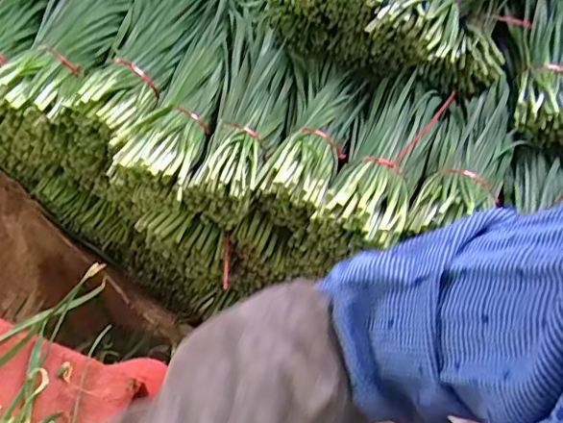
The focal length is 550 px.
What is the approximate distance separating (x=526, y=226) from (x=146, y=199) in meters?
0.49

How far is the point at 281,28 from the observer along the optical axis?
80.3cm

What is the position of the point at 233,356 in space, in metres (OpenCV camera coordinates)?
(-0.028, 0.084, 0.319)

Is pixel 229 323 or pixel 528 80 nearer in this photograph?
pixel 229 323

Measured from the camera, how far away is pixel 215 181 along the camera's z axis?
0.61 metres

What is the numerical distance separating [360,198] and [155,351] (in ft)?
1.48

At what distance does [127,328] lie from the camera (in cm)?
85.4

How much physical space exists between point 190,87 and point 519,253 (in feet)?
1.84

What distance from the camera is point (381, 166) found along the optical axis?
0.62 meters

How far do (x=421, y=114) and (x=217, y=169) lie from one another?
0.945 ft

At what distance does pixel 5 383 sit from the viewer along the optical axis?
1.645 ft

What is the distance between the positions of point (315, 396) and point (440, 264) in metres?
0.10

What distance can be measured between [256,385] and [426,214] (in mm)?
386

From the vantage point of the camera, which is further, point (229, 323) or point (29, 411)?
point (29, 411)

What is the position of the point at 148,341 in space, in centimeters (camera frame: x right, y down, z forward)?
(-20.6, 20.2, 84.5)

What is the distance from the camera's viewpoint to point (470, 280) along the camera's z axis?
0.28m

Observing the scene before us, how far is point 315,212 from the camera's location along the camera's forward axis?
616 millimetres

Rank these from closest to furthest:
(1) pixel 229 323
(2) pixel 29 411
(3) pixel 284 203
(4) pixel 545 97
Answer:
(1) pixel 229 323, (2) pixel 29 411, (3) pixel 284 203, (4) pixel 545 97

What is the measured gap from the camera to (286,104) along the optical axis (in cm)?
73.5

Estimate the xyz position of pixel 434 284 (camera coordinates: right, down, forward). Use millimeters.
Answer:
(81, 38, 289)

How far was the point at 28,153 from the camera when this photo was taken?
0.74m

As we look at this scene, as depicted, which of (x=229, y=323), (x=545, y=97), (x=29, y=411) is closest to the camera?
(x=229, y=323)
